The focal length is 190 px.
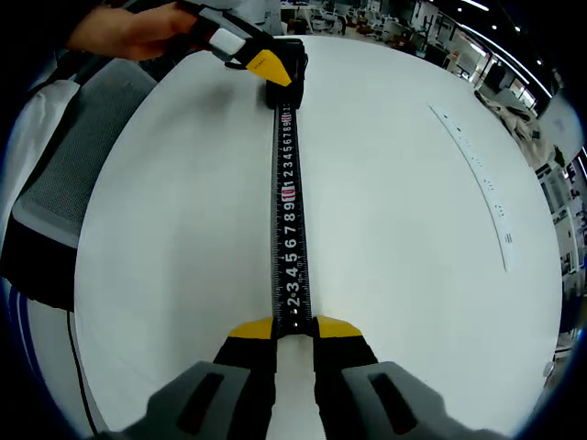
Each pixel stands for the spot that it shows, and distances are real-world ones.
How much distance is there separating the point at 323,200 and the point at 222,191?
0.089 metres

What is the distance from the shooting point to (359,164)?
176 mm

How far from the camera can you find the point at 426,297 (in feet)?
0.428

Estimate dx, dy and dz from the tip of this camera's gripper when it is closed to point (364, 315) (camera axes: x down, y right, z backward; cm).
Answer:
(0.4, 4.6, -0.2)

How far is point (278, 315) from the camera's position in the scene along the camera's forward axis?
0.110 metres

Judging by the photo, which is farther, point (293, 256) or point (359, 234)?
point (359, 234)

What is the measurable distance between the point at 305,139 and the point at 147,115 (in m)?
0.303

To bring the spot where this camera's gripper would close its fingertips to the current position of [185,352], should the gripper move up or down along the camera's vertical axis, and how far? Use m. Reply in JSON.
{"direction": "down", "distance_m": 0.039}

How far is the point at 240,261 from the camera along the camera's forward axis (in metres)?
0.141

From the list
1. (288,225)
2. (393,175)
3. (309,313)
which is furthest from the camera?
(393,175)

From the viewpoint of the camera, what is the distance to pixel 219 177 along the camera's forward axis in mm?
169

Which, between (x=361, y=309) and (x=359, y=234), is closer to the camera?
(x=361, y=309)

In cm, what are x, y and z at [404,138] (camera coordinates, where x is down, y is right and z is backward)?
(-10.8, 13.2, -19.6)

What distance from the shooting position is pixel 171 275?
0.441 feet

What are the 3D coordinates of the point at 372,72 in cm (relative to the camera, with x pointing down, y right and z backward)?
(-30.5, 15.0, -27.2)

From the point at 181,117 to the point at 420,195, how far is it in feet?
1.049

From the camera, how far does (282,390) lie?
0.105 m

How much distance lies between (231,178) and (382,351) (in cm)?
19.5

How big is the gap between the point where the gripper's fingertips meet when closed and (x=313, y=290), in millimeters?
20

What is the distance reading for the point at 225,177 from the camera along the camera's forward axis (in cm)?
16.9

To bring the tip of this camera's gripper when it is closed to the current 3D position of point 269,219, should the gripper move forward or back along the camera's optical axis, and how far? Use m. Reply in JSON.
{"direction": "forward", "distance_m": 0.028}

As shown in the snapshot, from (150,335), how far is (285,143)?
0.703 ft

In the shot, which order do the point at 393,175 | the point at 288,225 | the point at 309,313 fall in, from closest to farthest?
the point at 309,313
the point at 288,225
the point at 393,175

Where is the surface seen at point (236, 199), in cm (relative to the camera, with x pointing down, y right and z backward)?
(-2.3, -5.2, -16.0)

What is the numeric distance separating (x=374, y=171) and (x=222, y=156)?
0.153 metres

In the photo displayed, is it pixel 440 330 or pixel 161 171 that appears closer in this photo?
pixel 440 330

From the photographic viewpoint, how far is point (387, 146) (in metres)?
0.188
